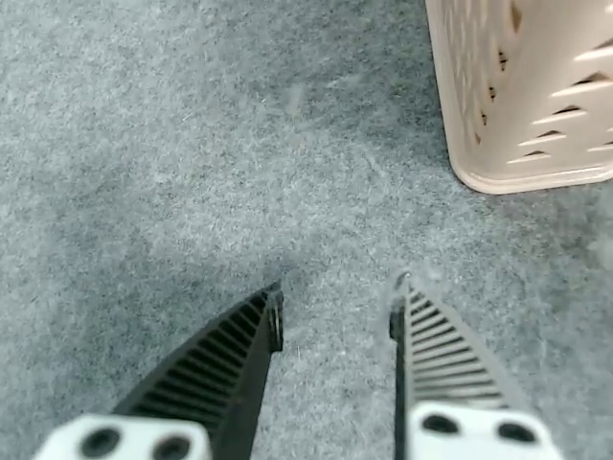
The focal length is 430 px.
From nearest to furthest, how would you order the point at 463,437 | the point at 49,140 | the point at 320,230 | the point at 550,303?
the point at 463,437 → the point at 550,303 → the point at 320,230 → the point at 49,140

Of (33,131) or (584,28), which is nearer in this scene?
(584,28)

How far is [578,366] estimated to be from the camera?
159 mm

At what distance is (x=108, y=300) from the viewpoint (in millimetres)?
208

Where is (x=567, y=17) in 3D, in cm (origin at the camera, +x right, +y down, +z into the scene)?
(5.1, -4.1, 8.4)

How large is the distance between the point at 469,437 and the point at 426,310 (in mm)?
42

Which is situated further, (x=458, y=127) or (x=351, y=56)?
(x=351, y=56)

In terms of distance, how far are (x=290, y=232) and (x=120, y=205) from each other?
9.1 centimetres

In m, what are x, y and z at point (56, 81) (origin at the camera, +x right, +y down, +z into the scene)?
(-0.142, -0.085, 0.249)

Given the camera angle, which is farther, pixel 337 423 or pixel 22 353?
pixel 22 353

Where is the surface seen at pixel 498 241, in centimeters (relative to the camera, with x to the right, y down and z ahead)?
(7.8, 0.5, 17.5)

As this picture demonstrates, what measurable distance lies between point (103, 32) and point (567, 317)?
0.899 ft

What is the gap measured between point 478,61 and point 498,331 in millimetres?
99

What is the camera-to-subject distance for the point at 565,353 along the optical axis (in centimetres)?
16.1

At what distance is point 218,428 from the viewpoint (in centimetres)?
8.1

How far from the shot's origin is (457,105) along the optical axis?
0.178 metres

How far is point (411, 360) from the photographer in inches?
3.67

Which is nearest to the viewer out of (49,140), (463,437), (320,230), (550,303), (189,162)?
(463,437)

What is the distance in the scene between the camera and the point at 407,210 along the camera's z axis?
187 mm

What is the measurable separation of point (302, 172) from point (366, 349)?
0.275ft

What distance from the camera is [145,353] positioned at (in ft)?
0.649

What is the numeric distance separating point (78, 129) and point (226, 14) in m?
0.102

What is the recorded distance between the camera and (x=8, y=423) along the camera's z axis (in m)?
0.204
